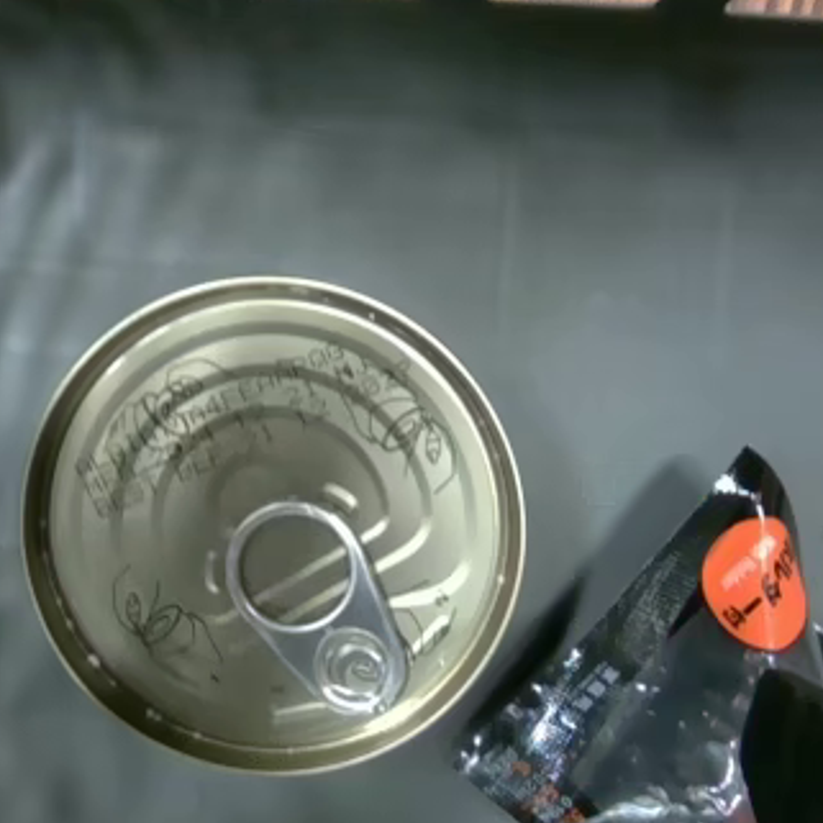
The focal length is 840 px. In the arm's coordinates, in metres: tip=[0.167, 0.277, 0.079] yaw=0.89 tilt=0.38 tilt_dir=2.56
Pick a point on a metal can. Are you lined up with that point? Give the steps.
Metal can: pixel (273, 521)
Spot straight below the gripper: (331, 630)
Gap right in the picture ≈ -0.010 m
Gap up in the picture ≈ 0.017 m
Picture right, in the arm's axes = (cos(yaw), sin(yaw)) = (cos(0.89), sin(0.89)) = (0.629, 0.777)
Picture up, in the arm's axes = (-sin(yaw), cos(yaw)) = (-0.777, 0.629)
Move = gap right × picture right + gap up × picture up = -0.010 × (0.629, 0.777) + 0.017 × (-0.777, 0.629) = (-0.019, 0.003) m
Goal = tip + move = (0.167, 0.277) + (-0.019, 0.003) = (0.148, 0.280) m
Distance to move = √((-0.019)² + 0.003²) = 0.019 m
Lined up (within 0.02 m)? 0.019 < 0.02, so yes
